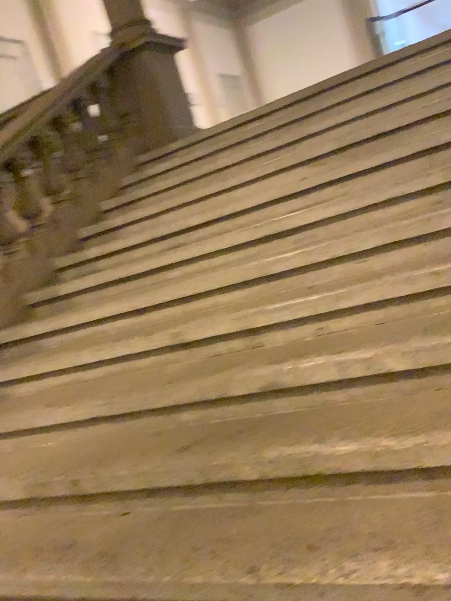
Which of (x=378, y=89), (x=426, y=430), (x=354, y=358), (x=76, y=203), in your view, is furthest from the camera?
(x=76, y=203)

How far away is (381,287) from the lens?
2.28m

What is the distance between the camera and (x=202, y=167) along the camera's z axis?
13.9 feet

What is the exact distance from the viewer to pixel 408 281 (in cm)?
223

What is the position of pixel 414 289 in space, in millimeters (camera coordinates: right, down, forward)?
(644, -35, 2199)

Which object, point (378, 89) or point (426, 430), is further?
point (378, 89)

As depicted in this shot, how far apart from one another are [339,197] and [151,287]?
1.01 metres

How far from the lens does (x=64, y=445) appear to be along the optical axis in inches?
94.6

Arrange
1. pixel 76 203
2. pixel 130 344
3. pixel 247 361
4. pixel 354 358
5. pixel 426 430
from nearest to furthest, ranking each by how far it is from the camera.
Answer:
pixel 426 430 → pixel 354 358 → pixel 247 361 → pixel 130 344 → pixel 76 203

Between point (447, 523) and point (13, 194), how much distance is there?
324 centimetres

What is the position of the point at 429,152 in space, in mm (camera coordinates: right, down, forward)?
(929, -674, 2961)

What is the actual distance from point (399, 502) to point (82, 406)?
1.45 metres

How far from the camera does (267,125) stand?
4321 mm

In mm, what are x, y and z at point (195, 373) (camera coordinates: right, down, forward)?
(-112, 280, 2426)

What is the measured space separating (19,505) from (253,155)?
2578mm

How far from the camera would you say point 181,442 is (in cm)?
212

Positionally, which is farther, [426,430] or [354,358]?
[354,358]

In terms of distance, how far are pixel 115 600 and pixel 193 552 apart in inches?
12.2

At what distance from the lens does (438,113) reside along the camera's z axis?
326 cm

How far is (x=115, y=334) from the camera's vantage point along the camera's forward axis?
298cm

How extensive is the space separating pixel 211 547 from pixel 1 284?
2.41 metres

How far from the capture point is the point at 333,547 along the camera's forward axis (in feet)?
4.88

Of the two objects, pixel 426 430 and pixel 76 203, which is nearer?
pixel 426 430
